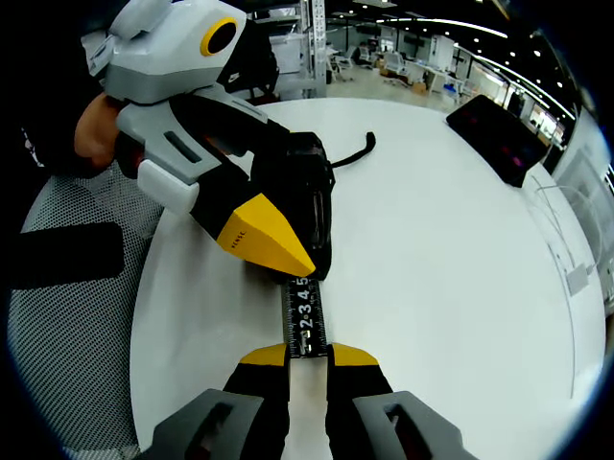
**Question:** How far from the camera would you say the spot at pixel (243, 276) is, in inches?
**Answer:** I'd estimate 6.4 inches.

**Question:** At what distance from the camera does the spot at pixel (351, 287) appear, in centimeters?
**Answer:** About 15.2 centimeters.

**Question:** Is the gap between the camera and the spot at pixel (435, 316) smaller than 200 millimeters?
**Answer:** yes

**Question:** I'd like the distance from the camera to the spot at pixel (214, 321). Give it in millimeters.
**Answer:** The camera is 141 millimeters from the spot at pixel (214, 321).

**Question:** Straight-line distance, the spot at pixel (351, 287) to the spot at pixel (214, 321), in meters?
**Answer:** approx 0.112 meters

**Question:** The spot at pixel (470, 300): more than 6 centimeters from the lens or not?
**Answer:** yes

